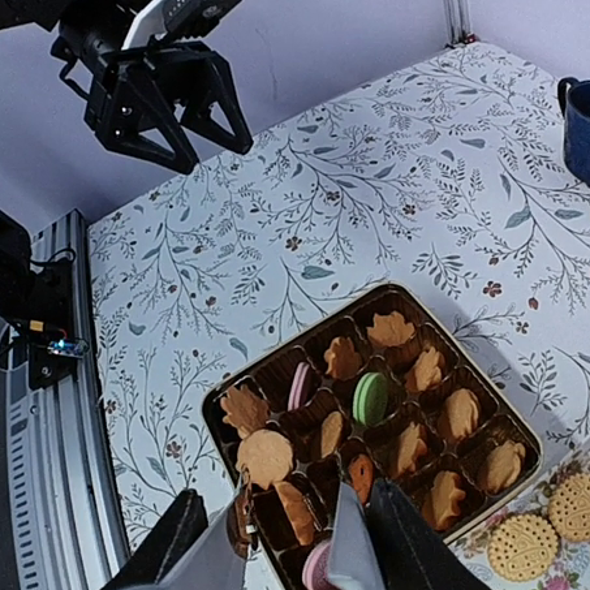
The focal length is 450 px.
Of the left or right border of the picture, which does the round golden cookie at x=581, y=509 sit away from?
left
Would shoving the round golden cookie leftward bring it closer to the middle of the picture?
yes
Is the strip of image to the left of the floral cloth at x=427, y=182 narrower than the strip to its right?
no
